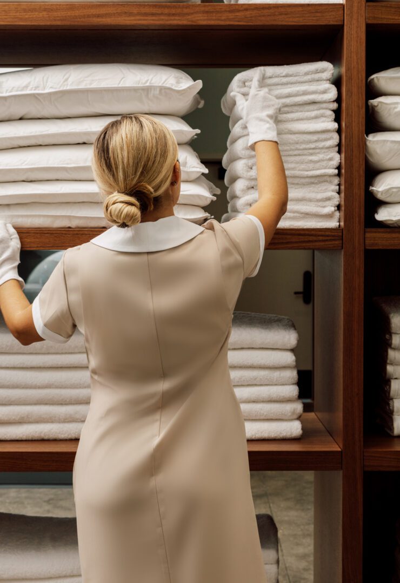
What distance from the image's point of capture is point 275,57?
1.53 m

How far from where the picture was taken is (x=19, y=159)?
52.1 inches

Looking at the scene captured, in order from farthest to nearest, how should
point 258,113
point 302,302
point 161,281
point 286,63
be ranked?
point 302,302 → point 286,63 → point 258,113 → point 161,281

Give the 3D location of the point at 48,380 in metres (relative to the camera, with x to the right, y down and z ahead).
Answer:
(-0.35, 0.21, 1.43)

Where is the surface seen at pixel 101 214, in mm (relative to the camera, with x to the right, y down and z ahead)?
(-213, -168, 1329)

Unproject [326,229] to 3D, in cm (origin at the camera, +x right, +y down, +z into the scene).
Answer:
(27, -13, 130)

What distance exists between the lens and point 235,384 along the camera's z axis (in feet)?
4.74

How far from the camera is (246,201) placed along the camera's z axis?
135 cm

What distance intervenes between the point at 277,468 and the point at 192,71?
2430mm

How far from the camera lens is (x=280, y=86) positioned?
1328 millimetres

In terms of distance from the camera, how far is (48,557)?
1532 mm

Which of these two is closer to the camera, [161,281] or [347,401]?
[161,281]

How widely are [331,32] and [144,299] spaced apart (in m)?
0.75

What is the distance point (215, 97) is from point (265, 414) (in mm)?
2174

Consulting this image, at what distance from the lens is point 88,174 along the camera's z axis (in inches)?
52.3

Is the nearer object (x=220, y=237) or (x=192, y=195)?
(x=220, y=237)

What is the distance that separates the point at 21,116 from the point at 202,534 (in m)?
0.95

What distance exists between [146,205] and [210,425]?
0.40 metres

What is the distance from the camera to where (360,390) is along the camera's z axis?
4.33ft

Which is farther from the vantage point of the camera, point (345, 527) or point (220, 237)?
point (345, 527)

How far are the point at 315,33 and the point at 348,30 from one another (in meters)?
0.09

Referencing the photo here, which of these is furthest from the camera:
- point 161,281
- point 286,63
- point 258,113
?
point 286,63

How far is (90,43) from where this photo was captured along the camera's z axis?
4.57ft
